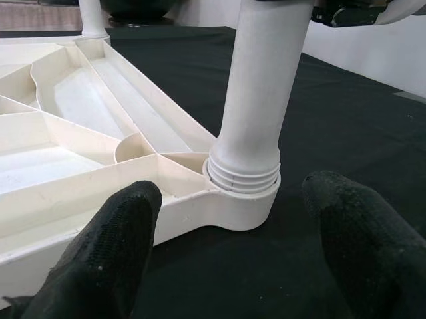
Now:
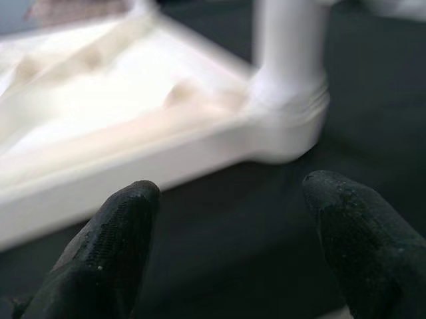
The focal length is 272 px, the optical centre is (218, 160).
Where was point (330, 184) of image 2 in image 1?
on the gripper
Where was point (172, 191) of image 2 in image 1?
hidden
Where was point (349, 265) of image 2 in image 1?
on the gripper
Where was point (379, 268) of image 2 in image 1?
on the gripper
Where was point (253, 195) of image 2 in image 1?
[206, 277]
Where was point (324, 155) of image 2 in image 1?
[278, 227]
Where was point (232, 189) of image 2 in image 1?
[183, 267]
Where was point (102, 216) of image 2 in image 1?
on the gripper
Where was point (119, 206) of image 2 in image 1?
on the gripper
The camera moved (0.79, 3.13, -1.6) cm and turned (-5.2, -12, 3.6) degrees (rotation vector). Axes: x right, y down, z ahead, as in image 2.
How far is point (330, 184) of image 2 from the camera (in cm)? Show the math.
In image 1: it moves with the camera, so can't triangulate
Depth ≈ 8.3 cm
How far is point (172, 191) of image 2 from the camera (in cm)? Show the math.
In image 1: hidden, so can't triangulate
Depth ≈ 19.3 cm
